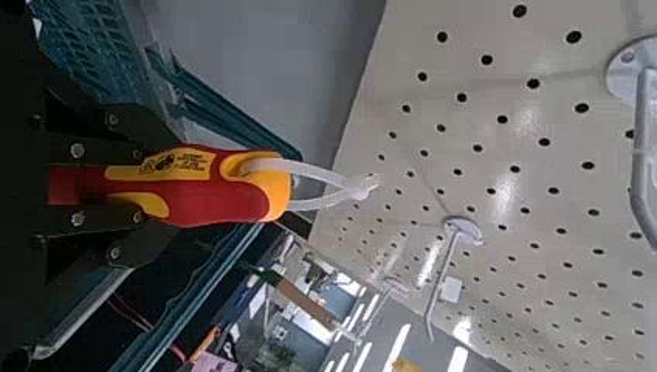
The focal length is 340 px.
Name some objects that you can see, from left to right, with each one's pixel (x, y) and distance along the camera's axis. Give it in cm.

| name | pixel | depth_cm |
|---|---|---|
| metal pegboard hook | [462, 230] | 29.9 |
| white pegboard | [502, 115] | 21.0 |

